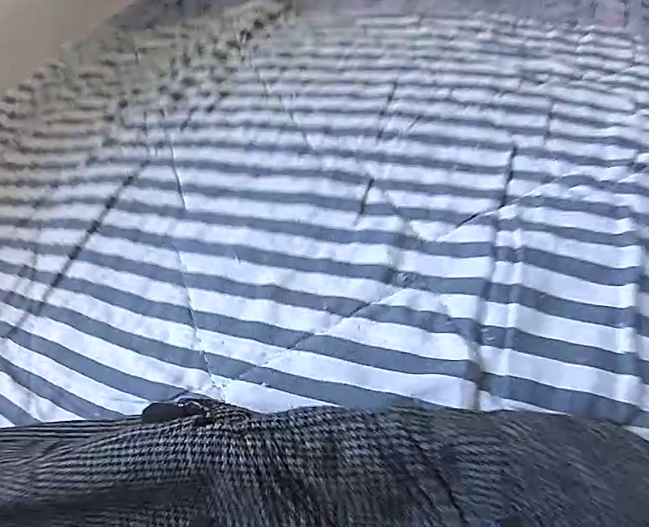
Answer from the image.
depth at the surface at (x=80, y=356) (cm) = 26.5
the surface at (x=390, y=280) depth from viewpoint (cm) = 23.8
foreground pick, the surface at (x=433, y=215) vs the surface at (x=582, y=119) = surface at (x=433, y=215)
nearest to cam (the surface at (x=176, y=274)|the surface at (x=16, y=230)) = surface at (x=176, y=274)
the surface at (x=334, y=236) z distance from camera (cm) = 26.9
